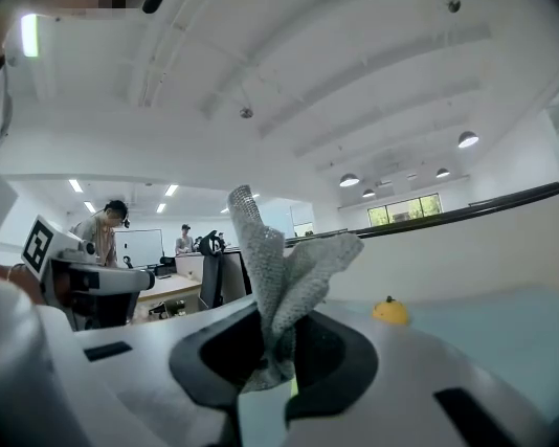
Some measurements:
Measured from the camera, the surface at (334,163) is 4.85 metres away.
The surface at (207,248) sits 0.94 metres from the camera.
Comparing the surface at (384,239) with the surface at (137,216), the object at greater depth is the surface at (137,216).
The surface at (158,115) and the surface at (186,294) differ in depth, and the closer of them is the surface at (186,294).
